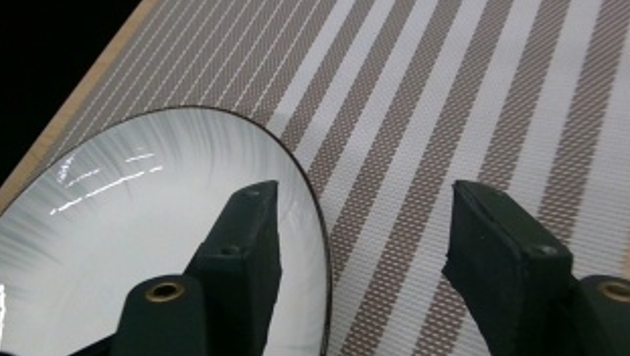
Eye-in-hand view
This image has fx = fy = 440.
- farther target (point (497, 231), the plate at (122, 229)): The plate at (122, 229).
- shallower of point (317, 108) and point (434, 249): Point (434, 249).
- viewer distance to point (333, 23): 0.229 m.
